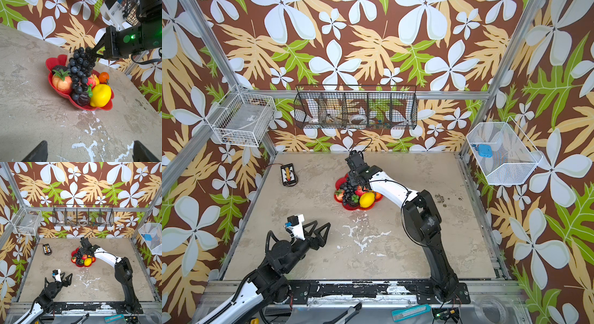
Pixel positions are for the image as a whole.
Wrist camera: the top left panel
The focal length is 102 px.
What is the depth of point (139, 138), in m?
0.377
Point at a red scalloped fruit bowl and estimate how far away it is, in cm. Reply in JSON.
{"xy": [109, 106], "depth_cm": 32.2}
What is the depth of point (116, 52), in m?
0.245
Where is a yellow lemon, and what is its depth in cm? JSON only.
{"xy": [100, 95], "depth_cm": 30.5}
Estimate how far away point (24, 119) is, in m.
0.211
